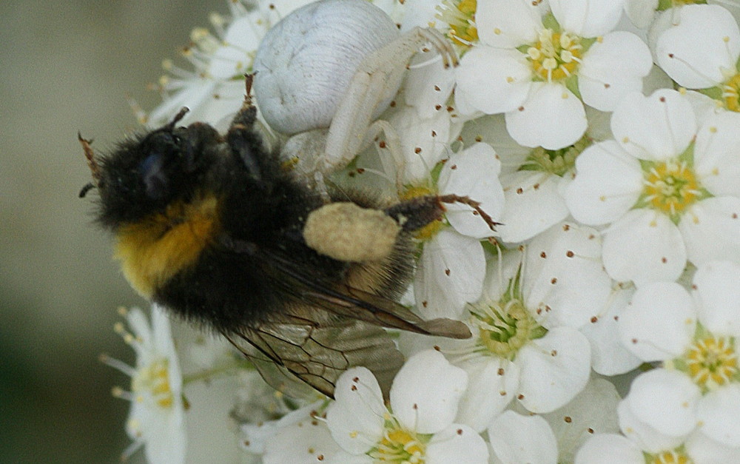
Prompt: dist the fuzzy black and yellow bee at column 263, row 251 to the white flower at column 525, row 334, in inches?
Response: 0.5 inches

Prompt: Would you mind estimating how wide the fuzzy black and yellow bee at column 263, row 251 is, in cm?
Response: 0.7 centimetres

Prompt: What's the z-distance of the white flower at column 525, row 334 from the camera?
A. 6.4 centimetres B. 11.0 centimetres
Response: A

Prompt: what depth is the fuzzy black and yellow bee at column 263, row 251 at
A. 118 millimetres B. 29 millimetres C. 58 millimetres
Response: C

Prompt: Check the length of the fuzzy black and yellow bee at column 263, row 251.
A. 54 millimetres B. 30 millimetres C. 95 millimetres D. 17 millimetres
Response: D

